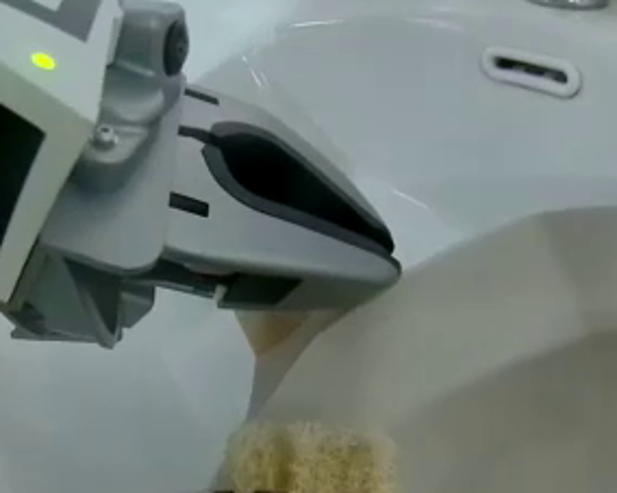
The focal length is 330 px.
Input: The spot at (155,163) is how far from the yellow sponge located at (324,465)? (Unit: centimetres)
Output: roughly 11.7 centimetres
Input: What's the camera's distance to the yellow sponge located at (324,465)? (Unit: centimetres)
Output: roughly 9.1 centimetres
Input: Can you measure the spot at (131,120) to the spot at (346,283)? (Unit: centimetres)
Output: roughly 9.8 centimetres
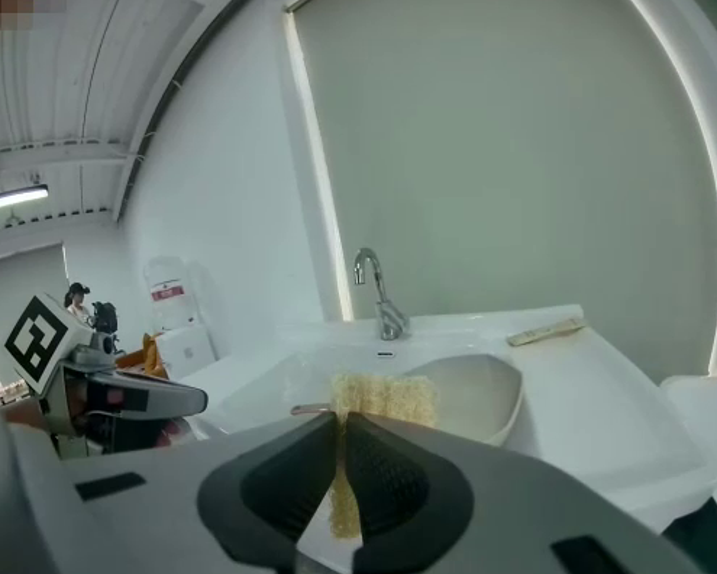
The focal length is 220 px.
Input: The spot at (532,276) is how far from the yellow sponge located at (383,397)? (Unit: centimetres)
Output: roughly 72.0 centimetres
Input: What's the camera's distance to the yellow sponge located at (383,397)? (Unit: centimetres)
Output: roughly 11.2 centimetres
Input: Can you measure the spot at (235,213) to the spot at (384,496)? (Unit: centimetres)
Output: roughly 107.6 centimetres
